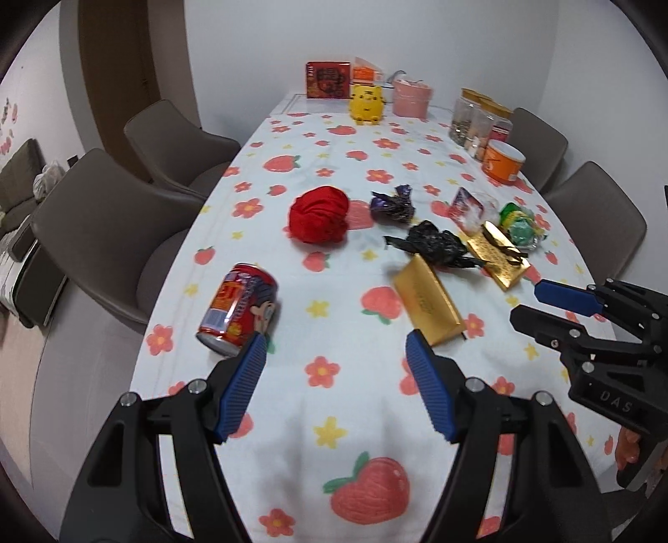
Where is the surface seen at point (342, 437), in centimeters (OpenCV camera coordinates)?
(0.8, 15.5, 20.2)

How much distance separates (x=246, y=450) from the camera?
0.618 ft

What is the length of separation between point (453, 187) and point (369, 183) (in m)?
0.18

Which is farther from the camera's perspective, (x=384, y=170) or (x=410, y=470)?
(x=384, y=170)

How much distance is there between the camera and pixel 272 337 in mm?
265

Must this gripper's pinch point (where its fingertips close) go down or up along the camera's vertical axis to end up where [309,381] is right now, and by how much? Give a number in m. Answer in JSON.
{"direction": "down", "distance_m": 0.075}

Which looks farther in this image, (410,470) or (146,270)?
(146,270)

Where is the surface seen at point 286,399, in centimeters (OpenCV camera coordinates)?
(-4.7, 12.6, 22.4)

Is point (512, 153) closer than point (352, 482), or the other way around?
point (352, 482)

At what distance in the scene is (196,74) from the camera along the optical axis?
77.9cm

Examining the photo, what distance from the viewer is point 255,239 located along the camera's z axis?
35.5 cm

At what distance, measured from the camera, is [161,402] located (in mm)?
67

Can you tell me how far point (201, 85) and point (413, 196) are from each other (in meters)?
1.13

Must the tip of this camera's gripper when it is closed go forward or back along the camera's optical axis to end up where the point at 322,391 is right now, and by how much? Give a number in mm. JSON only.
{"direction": "forward", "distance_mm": 100}

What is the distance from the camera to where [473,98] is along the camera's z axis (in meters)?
0.49

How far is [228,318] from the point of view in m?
0.21

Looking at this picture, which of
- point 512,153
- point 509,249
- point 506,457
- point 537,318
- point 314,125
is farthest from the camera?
point 314,125

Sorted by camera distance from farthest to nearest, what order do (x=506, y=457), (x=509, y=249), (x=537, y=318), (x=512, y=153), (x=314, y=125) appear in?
(x=314, y=125), (x=512, y=153), (x=509, y=249), (x=506, y=457), (x=537, y=318)

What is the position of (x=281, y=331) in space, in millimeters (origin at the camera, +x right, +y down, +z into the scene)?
(-58, 66, 270)

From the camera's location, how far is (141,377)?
8.58 inches

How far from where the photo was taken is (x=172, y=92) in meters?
1.61

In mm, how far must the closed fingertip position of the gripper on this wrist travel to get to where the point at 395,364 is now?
148

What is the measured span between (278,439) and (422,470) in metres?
0.14

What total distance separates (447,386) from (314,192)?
0.29 meters

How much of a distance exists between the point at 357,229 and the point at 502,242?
218 mm

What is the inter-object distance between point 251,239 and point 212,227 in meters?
0.08

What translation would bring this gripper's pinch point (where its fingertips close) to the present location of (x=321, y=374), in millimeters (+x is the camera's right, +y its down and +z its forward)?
(-13, 68, 111)
